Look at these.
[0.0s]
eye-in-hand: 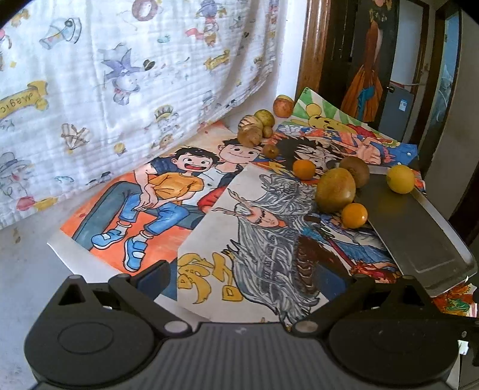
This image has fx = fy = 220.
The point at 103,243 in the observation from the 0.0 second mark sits 7.8 inches from the camera.
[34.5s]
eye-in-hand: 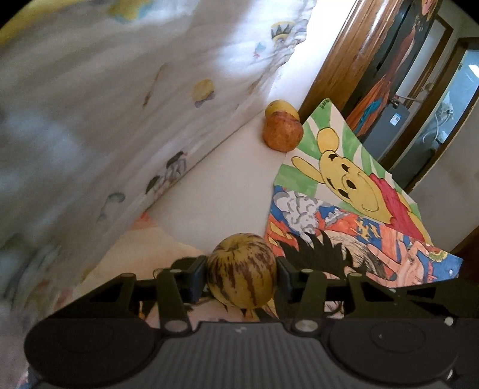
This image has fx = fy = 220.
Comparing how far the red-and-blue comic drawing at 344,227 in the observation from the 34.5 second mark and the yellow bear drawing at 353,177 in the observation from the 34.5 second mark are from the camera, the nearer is the red-and-blue comic drawing.
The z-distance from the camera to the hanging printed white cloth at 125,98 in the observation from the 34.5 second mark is 2.1 inches.
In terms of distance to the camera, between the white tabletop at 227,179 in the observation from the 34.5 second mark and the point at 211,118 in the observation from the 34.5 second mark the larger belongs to the white tabletop at 227,179 in the observation from the 34.5 second mark.
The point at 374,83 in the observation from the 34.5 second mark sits 23.0 inches from the camera.
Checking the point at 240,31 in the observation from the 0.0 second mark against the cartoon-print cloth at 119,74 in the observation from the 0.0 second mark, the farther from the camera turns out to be the point at 240,31 in the observation from the 0.0 second mark.
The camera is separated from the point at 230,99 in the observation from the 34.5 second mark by 5.6 inches.
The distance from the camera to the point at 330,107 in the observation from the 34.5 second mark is 14.5 inches.
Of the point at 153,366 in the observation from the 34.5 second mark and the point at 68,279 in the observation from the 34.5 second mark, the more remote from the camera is the point at 68,279 in the observation from the 34.5 second mark.
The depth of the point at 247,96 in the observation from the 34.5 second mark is 6.8 inches.
